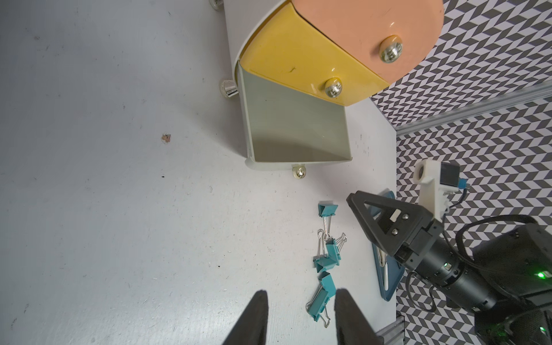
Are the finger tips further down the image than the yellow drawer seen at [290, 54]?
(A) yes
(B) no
A
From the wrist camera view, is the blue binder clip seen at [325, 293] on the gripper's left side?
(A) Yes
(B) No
B
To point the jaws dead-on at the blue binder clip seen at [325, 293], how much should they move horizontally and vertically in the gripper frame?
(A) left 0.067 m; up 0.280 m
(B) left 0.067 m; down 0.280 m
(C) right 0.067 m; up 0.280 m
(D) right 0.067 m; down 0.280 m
D
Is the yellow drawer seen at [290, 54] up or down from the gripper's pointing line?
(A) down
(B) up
B
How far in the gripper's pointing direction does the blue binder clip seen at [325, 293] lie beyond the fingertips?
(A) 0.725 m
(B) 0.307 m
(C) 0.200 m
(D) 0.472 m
C
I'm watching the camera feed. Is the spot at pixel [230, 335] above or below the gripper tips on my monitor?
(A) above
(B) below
B
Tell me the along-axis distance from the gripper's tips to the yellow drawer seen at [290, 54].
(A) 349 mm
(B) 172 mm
B
